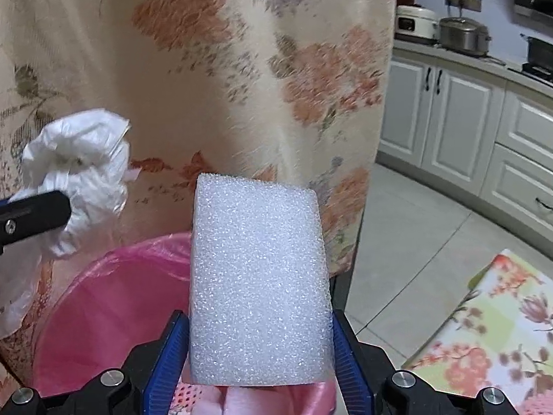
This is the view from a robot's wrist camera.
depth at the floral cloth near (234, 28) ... 22.4 centimeters.
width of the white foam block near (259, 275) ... 5.1 centimeters.
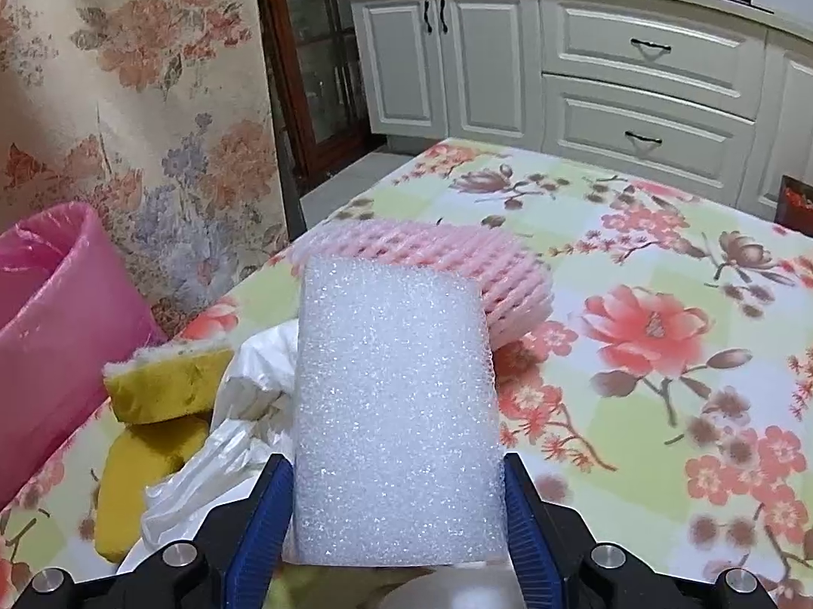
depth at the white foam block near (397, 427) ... 10.6 centimeters.
